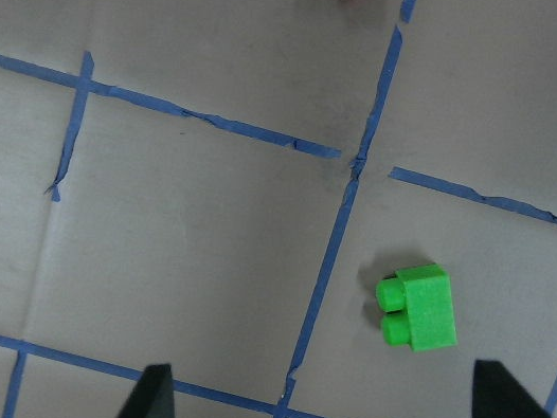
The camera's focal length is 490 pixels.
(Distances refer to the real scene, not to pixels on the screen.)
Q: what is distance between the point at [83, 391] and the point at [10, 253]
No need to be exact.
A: 0.14 metres.
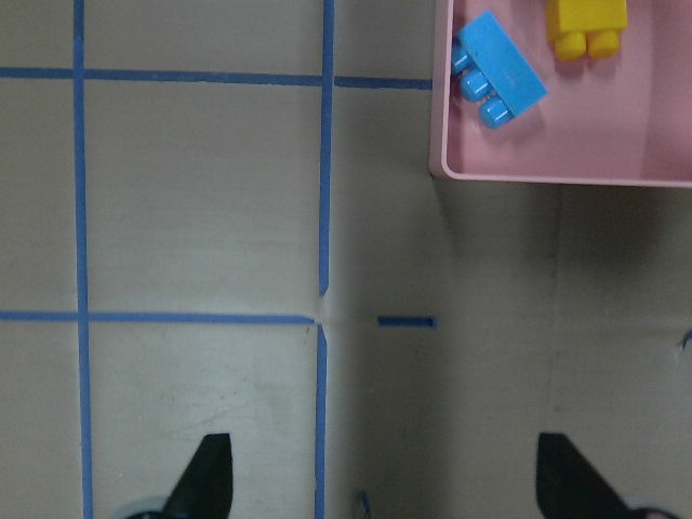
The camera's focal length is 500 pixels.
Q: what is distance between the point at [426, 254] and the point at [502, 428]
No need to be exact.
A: 0.20 metres.
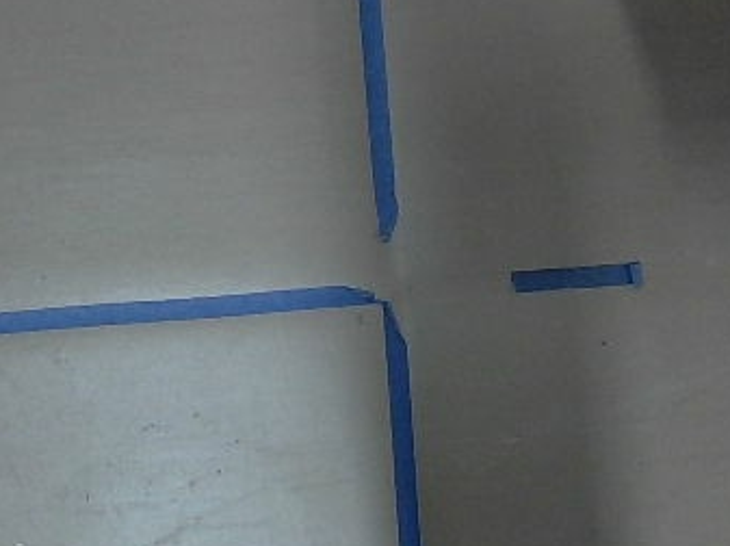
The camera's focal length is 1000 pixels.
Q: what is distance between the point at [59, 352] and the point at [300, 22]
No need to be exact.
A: 0.19 metres.
